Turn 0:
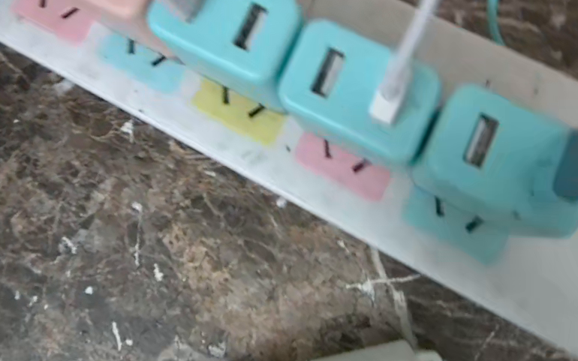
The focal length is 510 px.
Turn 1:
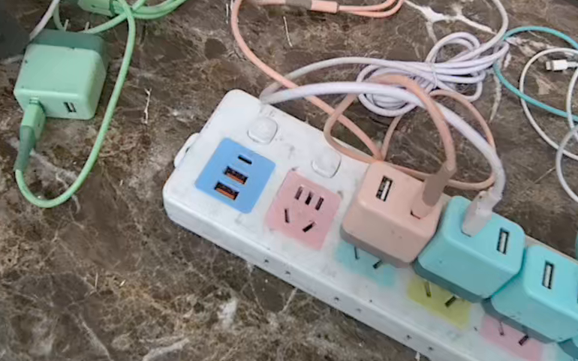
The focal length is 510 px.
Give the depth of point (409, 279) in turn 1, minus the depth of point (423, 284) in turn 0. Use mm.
75 millimeters.

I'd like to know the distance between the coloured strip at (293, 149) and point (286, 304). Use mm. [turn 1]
Approx. 81 millimeters.

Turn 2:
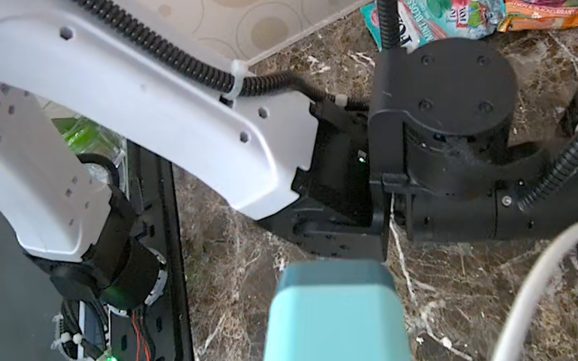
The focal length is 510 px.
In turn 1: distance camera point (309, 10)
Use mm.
Approx. 382 millimeters.

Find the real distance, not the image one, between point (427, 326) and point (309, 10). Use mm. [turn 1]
Approx. 234 millimeters.

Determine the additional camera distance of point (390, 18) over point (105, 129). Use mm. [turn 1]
Approx. 65 millimeters.

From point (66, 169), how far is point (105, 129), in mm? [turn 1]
Approx. 31 millimeters.

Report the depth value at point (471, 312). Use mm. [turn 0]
Approx. 191 millimeters.

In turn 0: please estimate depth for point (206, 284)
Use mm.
Approx. 213 millimeters.

